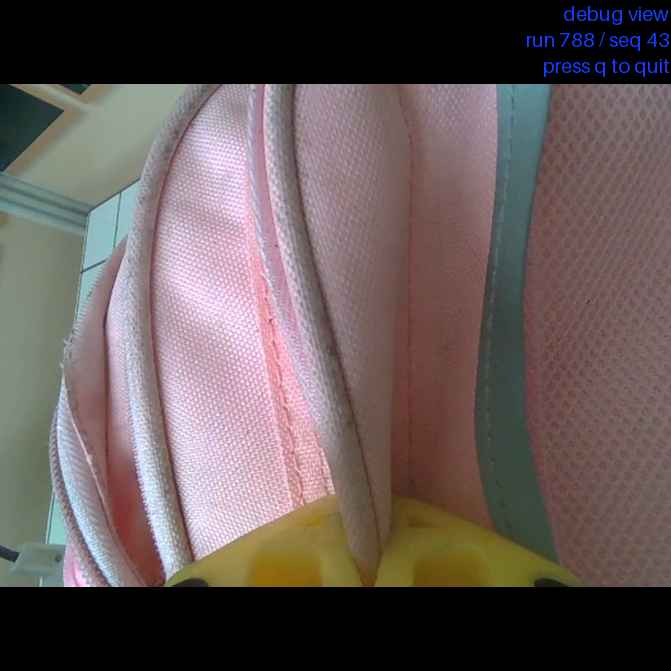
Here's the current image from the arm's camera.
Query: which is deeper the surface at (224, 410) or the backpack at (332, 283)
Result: The surface at (224, 410).
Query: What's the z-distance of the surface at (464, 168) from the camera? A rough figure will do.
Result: Around 4 inches.
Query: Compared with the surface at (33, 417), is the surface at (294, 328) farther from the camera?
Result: Nope.
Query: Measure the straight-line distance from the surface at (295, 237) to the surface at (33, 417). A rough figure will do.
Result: Around 31 inches.
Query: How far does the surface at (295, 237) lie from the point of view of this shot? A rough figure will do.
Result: Around 3 inches.
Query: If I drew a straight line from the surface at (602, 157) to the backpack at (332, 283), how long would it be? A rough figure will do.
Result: Around 2 inches.
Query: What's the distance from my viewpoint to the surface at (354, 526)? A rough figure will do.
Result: Around 3 inches.
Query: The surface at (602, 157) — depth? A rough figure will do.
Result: Around 3 inches.
